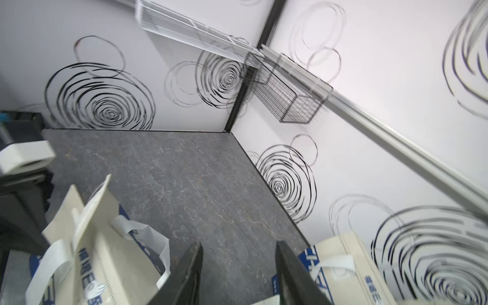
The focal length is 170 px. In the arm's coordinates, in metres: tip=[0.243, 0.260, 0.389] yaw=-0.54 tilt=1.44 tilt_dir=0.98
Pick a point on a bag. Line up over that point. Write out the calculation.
Bag: pixel (113, 264)
Spot straight below the gripper: below the image
Error right in the image: about -0.082 m
Error up in the image: about 0.026 m
Image right, in the arm's axes = (cos(yaw), sin(yaw)) = (cos(-0.54), sin(-0.54)) = (0.858, -0.514)
Image up, in the arm's axes = (-sin(yaw), cos(yaw)) = (0.514, 0.858)
Move = error right * image right + error up * image up = -0.082 * (0.858, -0.514) + 0.026 * (0.514, 0.858) = (-0.057, 0.064) m
New position = tip + move = (0.243, 0.260) + (-0.057, 0.064) = (0.186, 0.324) m
Distance to move = sqrt((-0.057)^2 + 0.064^2) = 0.086 m
Lined up before moving (within 0.02 m)? 0.086 >= 0.02, so no
